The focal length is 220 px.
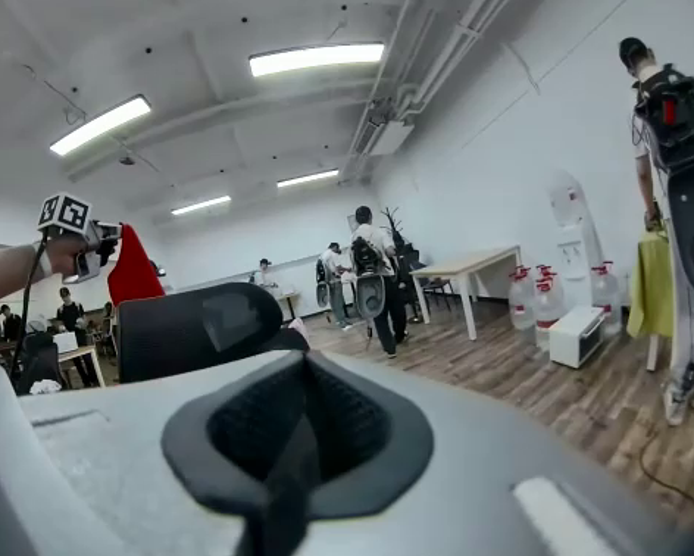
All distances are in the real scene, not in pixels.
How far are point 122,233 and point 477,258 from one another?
10.069 feet

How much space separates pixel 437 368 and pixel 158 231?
678.4 cm

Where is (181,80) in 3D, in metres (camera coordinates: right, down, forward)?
(-1.967, -2.413, 1.563)

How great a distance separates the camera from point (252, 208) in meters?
5.243

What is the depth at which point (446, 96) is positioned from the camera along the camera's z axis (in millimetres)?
2528

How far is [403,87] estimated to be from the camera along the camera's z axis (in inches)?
94.67

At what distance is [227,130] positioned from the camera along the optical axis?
272.3cm

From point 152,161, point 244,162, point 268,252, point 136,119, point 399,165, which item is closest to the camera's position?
point 136,119

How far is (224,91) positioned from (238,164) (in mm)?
1799

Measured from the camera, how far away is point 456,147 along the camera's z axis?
2.846 m

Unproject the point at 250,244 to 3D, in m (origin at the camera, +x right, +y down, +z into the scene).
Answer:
(-2.476, -0.818, 5.293)

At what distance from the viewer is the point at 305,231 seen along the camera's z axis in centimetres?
563.0

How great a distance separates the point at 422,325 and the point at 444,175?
7.773 feet

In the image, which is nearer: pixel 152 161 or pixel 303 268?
pixel 152 161

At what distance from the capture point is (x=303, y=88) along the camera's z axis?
2.387 meters

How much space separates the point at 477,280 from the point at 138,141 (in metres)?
5.730

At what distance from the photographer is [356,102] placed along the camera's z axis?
111.87 inches

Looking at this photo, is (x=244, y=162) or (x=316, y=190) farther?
(x=316, y=190)

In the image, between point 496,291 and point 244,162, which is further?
point 244,162

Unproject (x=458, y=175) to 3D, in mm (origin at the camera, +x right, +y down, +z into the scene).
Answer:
(1740, -1478, 3049)

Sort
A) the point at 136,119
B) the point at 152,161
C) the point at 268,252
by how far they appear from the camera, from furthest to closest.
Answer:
the point at 268,252 > the point at 152,161 > the point at 136,119

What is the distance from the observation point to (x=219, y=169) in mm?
3690

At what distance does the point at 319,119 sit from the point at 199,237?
4254mm
